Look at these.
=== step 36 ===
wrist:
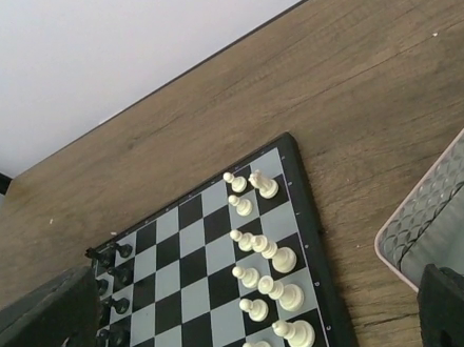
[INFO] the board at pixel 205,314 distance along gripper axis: 18.0 centimetres.
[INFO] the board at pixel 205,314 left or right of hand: Left.
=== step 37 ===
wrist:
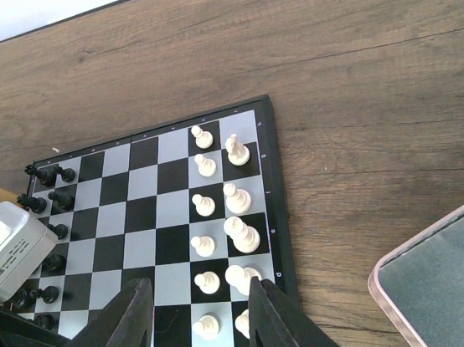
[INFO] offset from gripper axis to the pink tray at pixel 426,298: Right: 14.3 centimetres, then down: 8.1 centimetres.
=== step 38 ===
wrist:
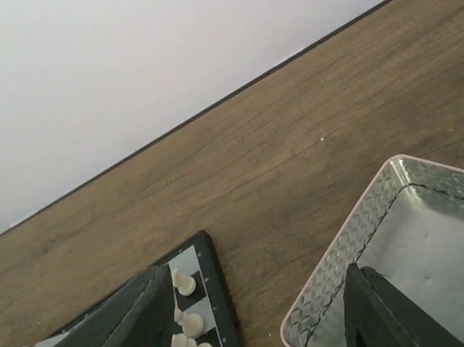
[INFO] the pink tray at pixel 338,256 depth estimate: 32.1 centimetres.
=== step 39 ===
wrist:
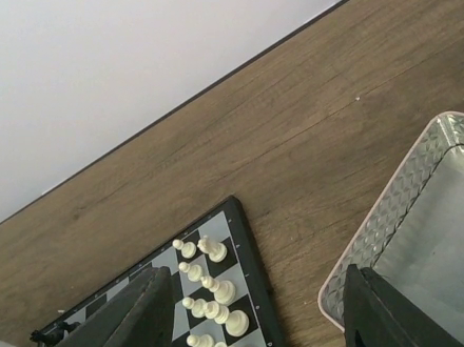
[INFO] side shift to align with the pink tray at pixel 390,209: Right: 9.9 centimetres.
